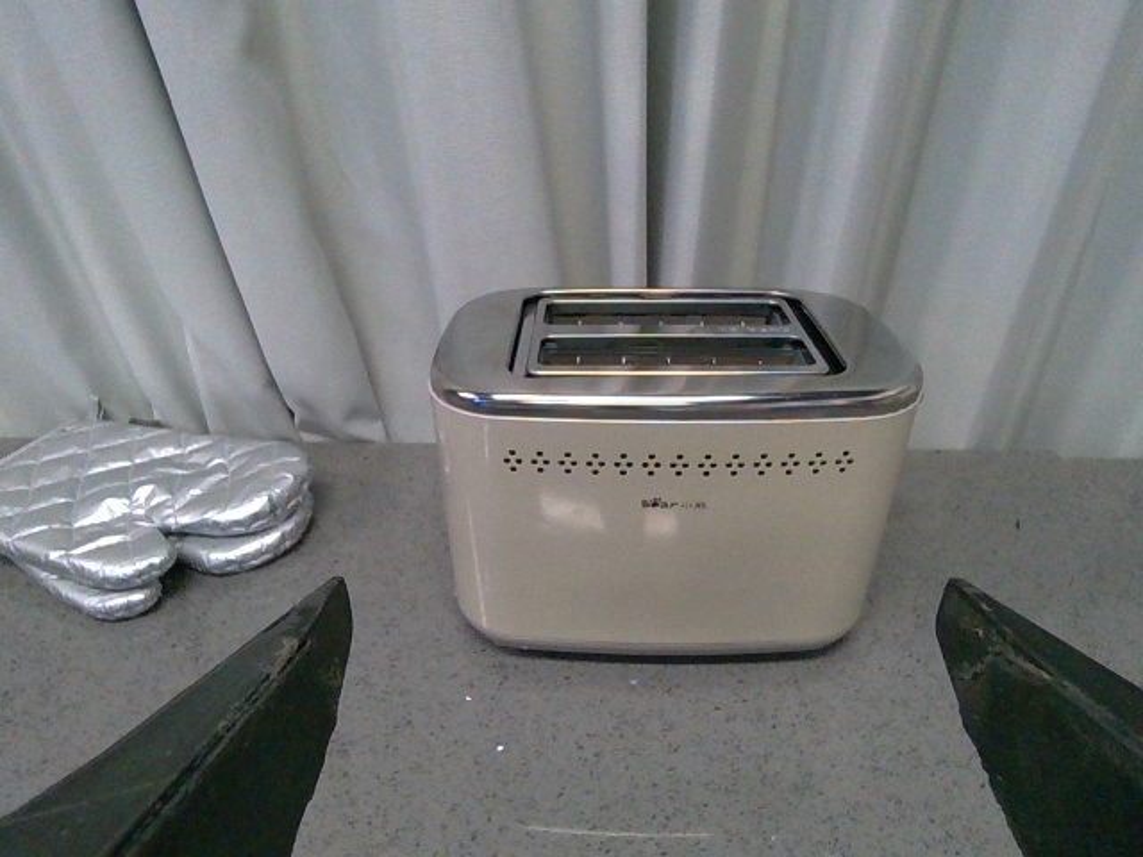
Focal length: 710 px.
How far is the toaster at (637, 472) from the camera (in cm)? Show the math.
Actual size ≈ 22.9 cm
Edge pixels: (442, 472), (897, 472)
Apparent size = 897 − 442 = 455 px
Depth = focal length × actual size / apparent size = 710 × 22.9 / 455 = 35.7 cm
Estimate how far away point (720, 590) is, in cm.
38.2
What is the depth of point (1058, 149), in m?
0.49
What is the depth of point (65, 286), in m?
0.58
